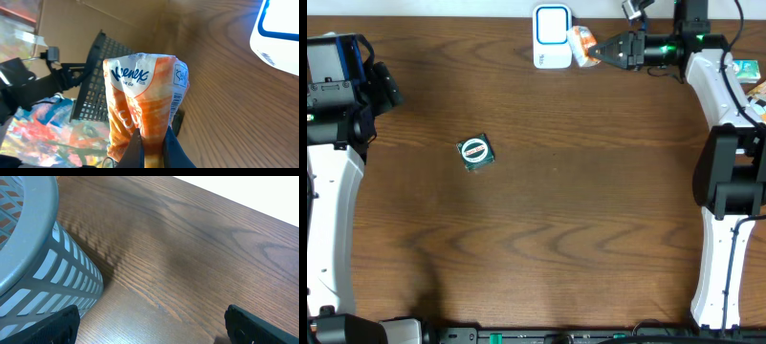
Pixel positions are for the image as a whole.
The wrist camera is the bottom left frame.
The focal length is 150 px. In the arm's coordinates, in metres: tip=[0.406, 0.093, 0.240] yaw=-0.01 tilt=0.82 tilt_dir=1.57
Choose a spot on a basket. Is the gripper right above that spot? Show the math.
Basket: at (28, 246)
Spot straight below the gripper: (150, 316)
Error right in the picture: about -0.080 m
Error up in the picture: about 0.042 m
Picture right, in the arm's axes = (cos(yaw), sin(yaw)) = (cos(-0.01), sin(-0.01)) = (1.000, -0.010)
Picture up, in the arm's axes = (-sin(yaw), cos(yaw)) = (0.010, 1.000)
Move = error right * picture right + error up * picture up = -0.080 * (1.000, -0.010) + 0.042 * (0.010, 1.000) = (-0.080, 0.043) m
New position = tip + move = (0.406, 0.093) + (-0.080, 0.043) = (0.326, 0.136) m
Length of the move = sqrt((-0.080)^2 + 0.043^2) = 0.091 m
Lined up (within 0.02 m)? 0.091 >= 0.02, so no
